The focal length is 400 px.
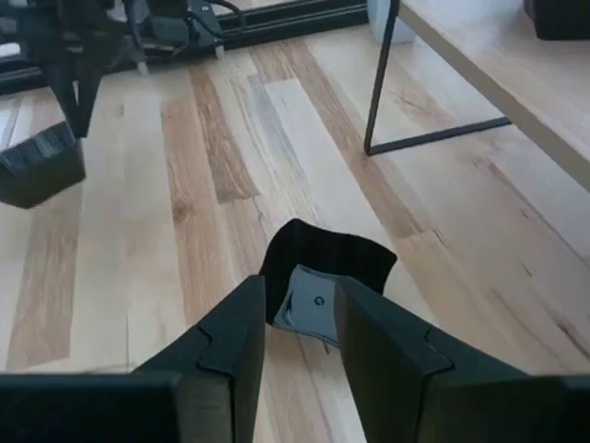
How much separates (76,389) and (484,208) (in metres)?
0.375

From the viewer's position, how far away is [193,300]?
0.995ft

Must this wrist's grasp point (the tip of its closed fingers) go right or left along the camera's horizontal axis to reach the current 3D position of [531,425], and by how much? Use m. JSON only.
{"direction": "right", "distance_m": 0.023}

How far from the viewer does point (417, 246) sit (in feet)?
1.098

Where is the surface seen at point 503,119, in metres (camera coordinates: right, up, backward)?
(0.217, 0.106, -0.437)

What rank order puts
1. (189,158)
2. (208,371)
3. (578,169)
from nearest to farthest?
1. (208,371)
2. (578,169)
3. (189,158)

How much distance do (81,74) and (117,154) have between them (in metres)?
0.127

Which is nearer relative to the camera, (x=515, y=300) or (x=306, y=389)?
(x=306, y=389)

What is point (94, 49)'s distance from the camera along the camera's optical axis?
0.976 ft

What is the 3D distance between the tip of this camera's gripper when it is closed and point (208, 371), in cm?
5.4

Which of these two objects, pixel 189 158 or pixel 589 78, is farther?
pixel 189 158

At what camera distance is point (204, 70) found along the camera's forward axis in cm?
52.2

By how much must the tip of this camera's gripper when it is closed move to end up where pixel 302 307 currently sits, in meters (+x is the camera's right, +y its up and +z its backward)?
(0.005, -0.045, -0.189)

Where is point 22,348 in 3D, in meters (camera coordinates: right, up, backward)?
(-0.201, -0.094, -0.277)

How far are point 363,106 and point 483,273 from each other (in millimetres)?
232

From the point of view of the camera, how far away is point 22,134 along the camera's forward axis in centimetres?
44.3

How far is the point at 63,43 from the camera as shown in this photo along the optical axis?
286 mm

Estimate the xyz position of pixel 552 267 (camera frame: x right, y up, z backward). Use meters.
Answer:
(0.195, -0.035, -0.320)

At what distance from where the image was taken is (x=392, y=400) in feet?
0.236

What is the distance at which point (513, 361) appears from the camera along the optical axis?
275 millimetres

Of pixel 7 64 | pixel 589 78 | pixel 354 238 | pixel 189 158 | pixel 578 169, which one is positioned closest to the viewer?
pixel 578 169

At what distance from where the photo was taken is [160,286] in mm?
311

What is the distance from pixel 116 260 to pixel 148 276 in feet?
0.116

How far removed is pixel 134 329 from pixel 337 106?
12.65 inches

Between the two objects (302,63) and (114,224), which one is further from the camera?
(302,63)

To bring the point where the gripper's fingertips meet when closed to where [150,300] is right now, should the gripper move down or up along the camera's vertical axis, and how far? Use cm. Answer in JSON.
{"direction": "down", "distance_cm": 4.3}

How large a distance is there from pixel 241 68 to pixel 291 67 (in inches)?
2.63
